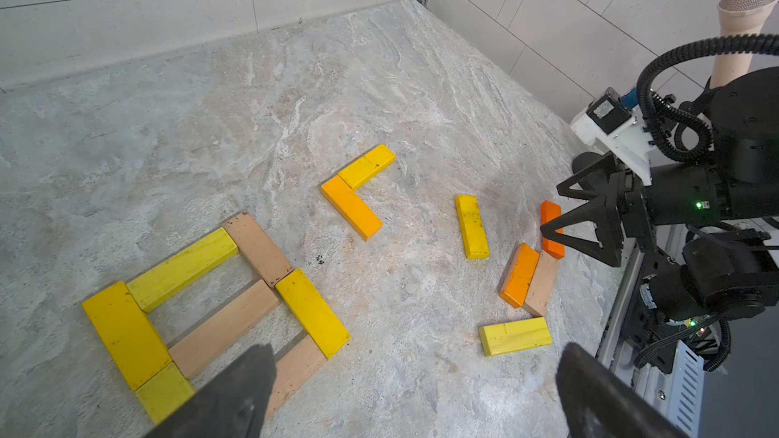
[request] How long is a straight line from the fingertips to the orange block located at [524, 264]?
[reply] about 0.354 meters
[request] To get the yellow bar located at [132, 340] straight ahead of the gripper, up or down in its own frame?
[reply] down
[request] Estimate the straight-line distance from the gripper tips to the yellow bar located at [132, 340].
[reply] about 0.298 meters
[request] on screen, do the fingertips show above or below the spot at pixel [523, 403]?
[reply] above
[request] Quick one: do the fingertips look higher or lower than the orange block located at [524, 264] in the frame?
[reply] lower
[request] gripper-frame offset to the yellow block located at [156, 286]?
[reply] 0.241 meters left, 0.118 meters down, 0.145 meters forward
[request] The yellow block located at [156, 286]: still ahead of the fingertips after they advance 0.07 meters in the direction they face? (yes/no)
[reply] yes
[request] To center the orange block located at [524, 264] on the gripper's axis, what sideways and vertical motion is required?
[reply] 0.150 meters right, 0.192 meters down
